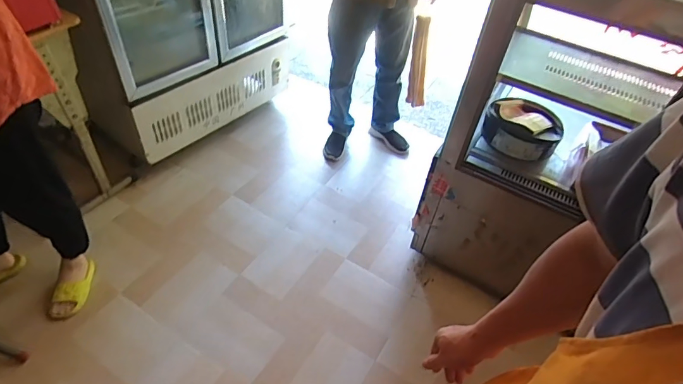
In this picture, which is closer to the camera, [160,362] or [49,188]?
[49,188]

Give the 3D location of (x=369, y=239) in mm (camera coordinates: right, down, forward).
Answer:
(121, 207, 1865)

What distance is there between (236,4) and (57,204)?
1226 mm

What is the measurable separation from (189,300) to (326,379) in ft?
2.01

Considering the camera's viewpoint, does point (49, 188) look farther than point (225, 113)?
No

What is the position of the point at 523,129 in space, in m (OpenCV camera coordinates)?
(0.623, -0.216, 1.454)

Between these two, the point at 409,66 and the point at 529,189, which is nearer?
the point at 529,189

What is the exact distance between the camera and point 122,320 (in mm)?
1553

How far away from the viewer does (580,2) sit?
3.119 ft

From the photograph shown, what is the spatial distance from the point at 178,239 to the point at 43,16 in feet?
3.02

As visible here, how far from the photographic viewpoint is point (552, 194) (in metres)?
1.37

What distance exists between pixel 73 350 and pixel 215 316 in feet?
1.58

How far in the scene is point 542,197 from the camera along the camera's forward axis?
53.88 inches

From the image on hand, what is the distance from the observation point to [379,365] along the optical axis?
4.811 feet

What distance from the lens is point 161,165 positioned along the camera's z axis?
2.10 meters

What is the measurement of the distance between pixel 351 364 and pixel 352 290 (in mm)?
301

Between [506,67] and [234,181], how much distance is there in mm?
1311

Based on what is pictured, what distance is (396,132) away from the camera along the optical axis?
2328 mm

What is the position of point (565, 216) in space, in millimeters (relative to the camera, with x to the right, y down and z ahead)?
(711, 79, 1351)

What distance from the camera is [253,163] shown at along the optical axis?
7.396ft

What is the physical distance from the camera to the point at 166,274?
169.7 cm

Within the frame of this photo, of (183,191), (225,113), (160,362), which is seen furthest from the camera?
(225,113)

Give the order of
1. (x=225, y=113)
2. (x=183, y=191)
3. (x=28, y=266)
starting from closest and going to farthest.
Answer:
(x=28, y=266)
(x=183, y=191)
(x=225, y=113)
